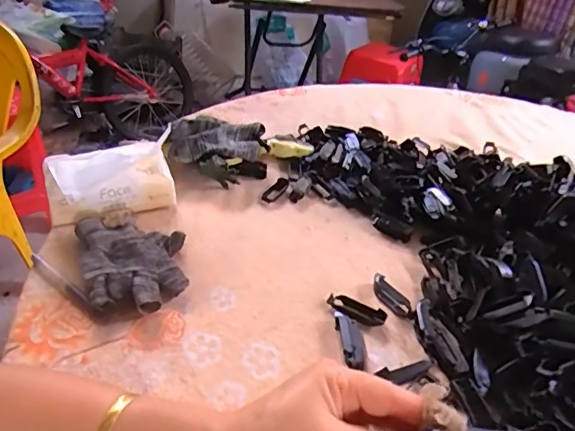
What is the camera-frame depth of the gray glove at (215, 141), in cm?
62.5
